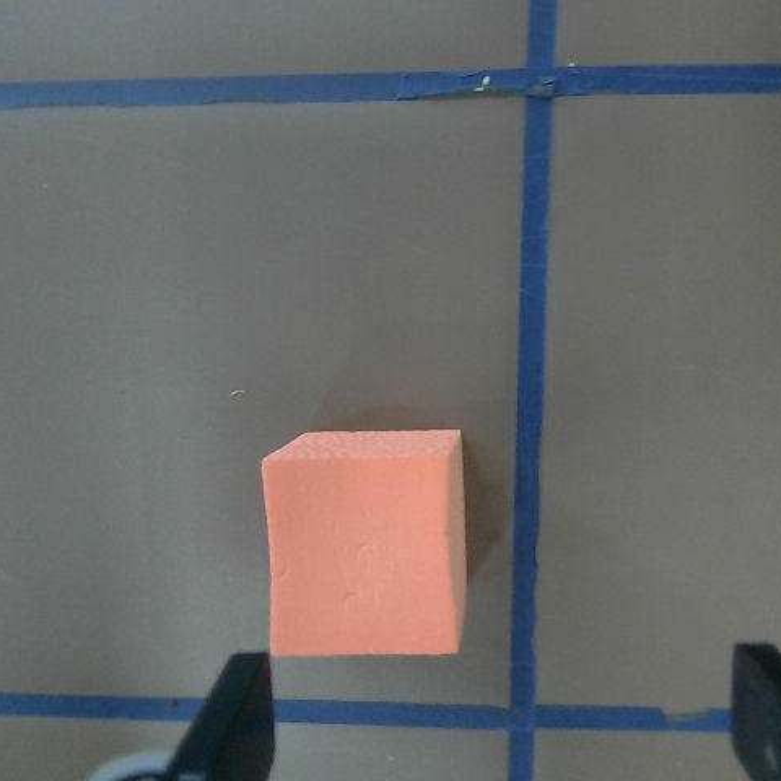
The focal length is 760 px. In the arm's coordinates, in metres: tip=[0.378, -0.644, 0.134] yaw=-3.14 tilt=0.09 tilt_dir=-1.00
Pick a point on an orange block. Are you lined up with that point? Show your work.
Orange block: pixel (363, 505)
Going straight down, the gripper lands at: (492, 536)
Offset right in the image ~ -0.039 m
Offset up in the image ~ 0.023 m
Image right, in the arm's axes = (cos(yaw), sin(yaw)) = (cos(-3.14), sin(-3.14)) = (-1.000, -0.002)
Image up, in the arm's axes = (-sin(yaw), cos(yaw)) = (0.002, -1.000)
Move = offset right * image right + offset up * image up = -0.039 * (-1.000, -0.002) + 0.023 * (0.002, -1.000) = (0.039, -0.023) m
Target = tip + move = (0.378, -0.644) + (0.039, -0.023) = (0.417, -0.667) m
Length of the move = sqrt(0.039**2 + (-0.023)**2) = 0.045 m
Lined up (within 0.02 m)? 0.045 >= 0.02, so no
